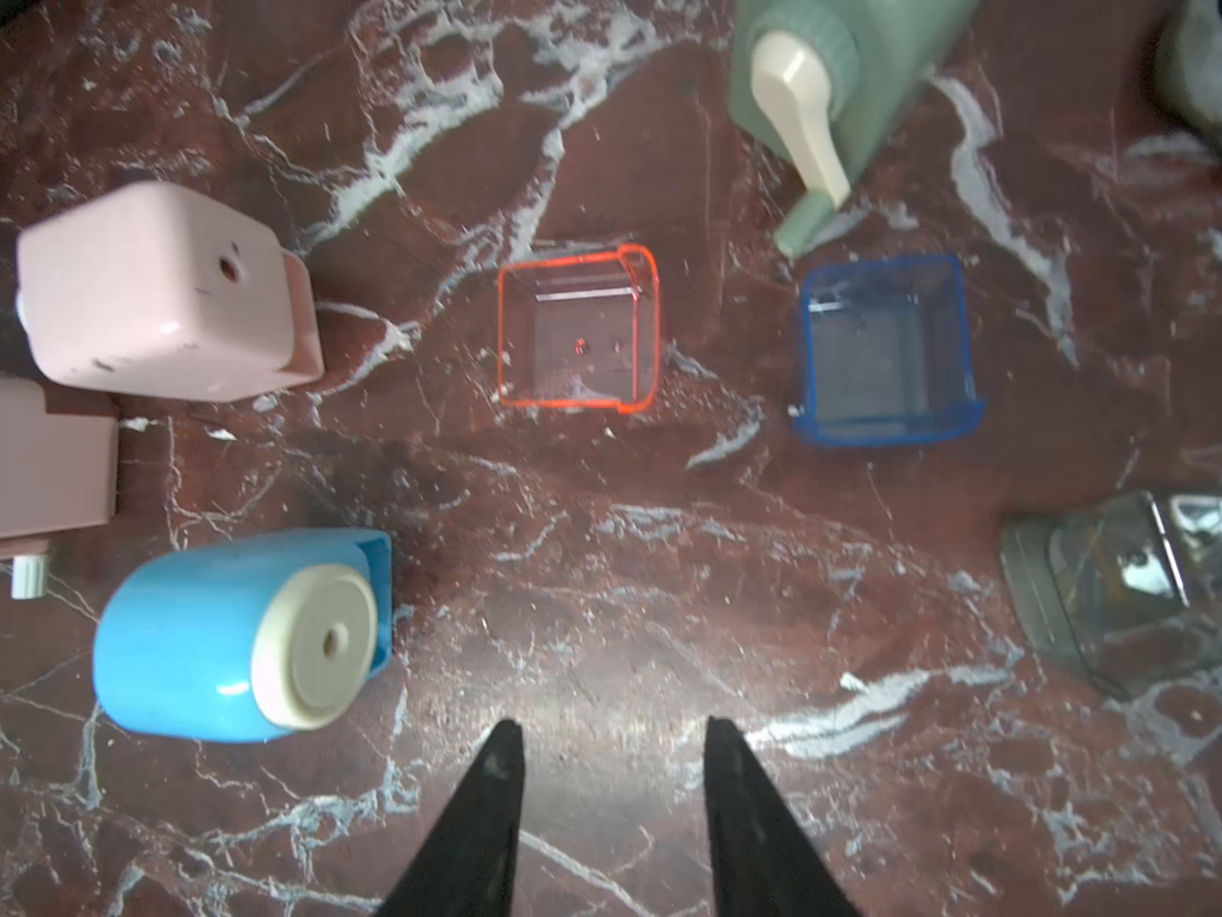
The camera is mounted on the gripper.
1. Measure the straight-line distance from the smoky grey tray at [1142, 591] to the blue sharpener at [240, 634]. Roughly is fine.
About 303 mm apart.
2. Determine the distance from the square pink sharpener at [162, 294] to the table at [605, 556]. Roughly is fine.
Roughly 175 mm.
3. which of the smoky grey tray at [1142, 591] and the blue sharpener at [240, 634] does the camera see from farther away
It would be the smoky grey tray.
4. From this photo, how wide is the blue tray at [886, 351]? Roughly is fine.
61 mm wide.
